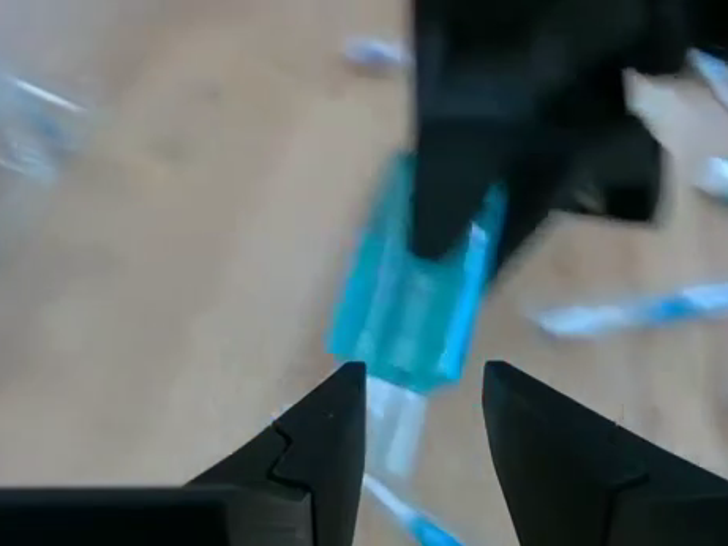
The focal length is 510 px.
[INFO] the tube observed depth: 0.127 m
[INFO] tool-frame up/down offset to the tube: 0.009 m up
